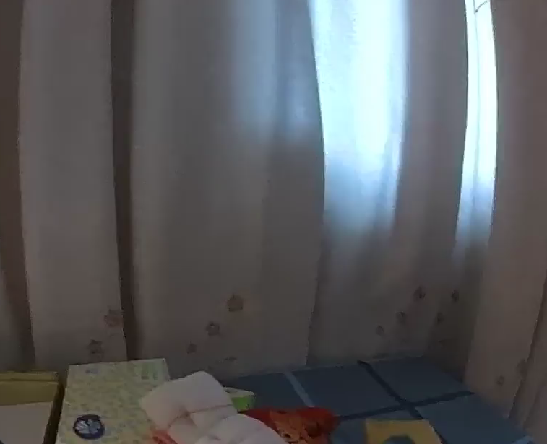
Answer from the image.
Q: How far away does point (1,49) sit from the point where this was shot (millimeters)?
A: 318
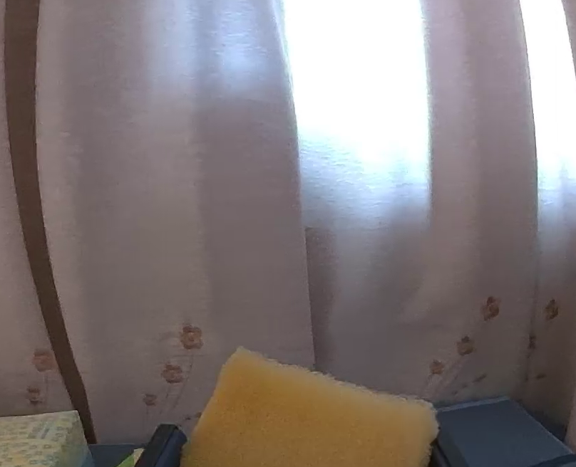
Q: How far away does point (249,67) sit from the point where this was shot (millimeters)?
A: 278
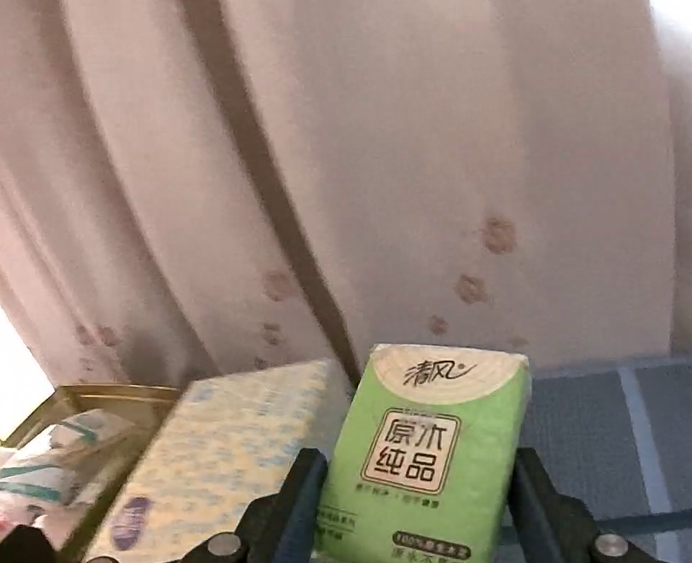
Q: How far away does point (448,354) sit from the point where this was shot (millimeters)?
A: 123
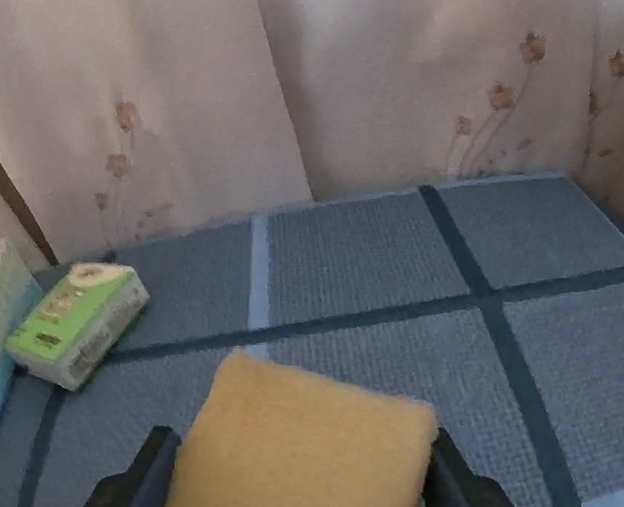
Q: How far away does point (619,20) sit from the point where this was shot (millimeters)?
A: 201
